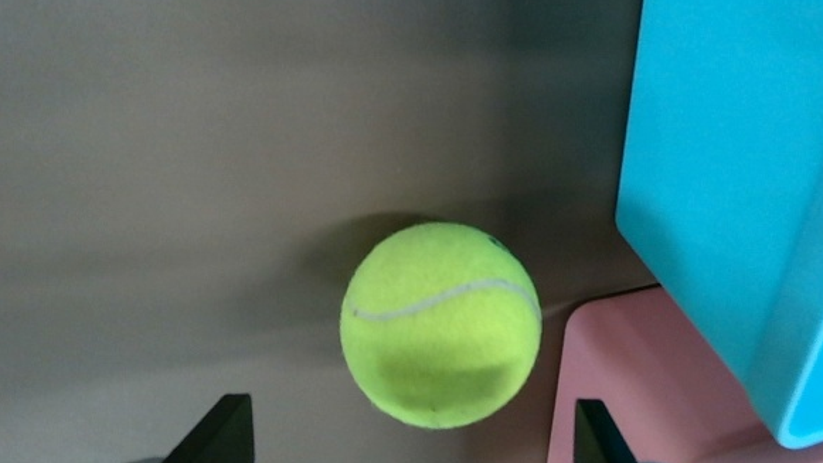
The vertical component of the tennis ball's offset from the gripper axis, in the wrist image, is 1 in up.
